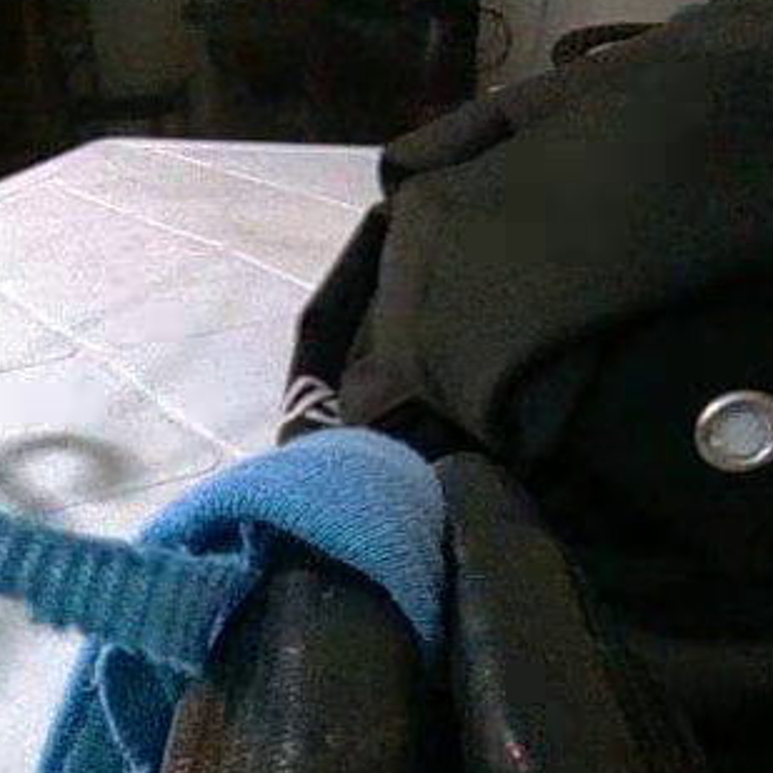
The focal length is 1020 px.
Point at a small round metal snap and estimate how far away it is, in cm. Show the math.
Pixel: (731, 429)
Endpoints: (744, 391), (744, 471)
Span in pixels = 471 - 391 = 80 px
Physical span: about 1.2 cm
Depth = focal length * physical span / span in pixels = 1020 * 1.2 / 80 = 15.3 cm
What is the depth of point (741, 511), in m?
0.152
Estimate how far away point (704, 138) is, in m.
0.163
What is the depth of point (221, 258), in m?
0.491
